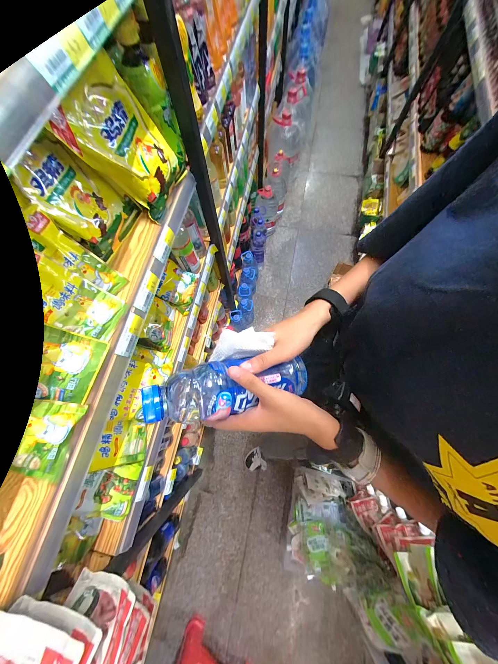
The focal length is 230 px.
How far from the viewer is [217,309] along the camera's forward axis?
97.4cm

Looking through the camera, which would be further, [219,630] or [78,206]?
[219,630]

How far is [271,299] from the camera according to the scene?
1477mm

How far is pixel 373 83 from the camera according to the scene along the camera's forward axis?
65.96 inches

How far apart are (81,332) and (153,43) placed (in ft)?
1.512

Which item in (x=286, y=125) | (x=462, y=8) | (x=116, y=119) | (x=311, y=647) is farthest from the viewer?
(x=286, y=125)

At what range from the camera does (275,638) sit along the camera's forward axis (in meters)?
0.961

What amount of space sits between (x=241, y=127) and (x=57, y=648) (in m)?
1.280

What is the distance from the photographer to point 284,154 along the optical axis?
1397 mm

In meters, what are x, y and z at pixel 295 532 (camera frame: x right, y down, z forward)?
(0.192, 0.832, 0.944)

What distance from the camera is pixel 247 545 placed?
107.4cm

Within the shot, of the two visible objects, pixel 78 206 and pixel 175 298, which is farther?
pixel 175 298

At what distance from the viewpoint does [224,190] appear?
2.618 ft

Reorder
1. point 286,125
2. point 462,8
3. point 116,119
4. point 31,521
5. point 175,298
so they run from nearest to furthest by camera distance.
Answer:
point 31,521 → point 116,119 → point 175,298 → point 462,8 → point 286,125

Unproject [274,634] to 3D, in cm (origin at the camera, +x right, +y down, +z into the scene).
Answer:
(11.0, 128.2, 96.5)

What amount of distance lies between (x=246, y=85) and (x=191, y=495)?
1821 millimetres

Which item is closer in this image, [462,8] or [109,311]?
[109,311]

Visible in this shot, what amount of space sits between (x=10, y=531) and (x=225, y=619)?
119.0 cm

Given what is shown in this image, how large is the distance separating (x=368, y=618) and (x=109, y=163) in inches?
46.29

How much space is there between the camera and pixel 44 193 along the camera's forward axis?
34.5 cm

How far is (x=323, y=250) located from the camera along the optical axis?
150.4 cm

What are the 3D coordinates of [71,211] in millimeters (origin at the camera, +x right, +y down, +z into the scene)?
(-288, -195, 369)

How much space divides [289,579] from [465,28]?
2275 mm
